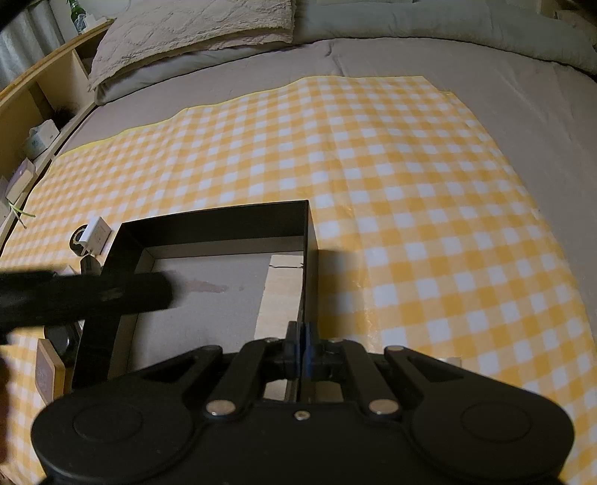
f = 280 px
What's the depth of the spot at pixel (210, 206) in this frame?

About 32.8cm

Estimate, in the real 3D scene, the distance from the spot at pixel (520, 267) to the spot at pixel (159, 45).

About 97.7cm

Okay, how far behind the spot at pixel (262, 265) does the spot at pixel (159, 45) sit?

About 29.0cm

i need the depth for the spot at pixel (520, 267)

About 22.0cm

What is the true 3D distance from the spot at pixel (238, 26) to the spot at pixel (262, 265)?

About 72.0cm

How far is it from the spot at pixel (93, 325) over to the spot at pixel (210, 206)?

About 19.9cm

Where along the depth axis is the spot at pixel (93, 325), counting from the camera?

About 19.4cm

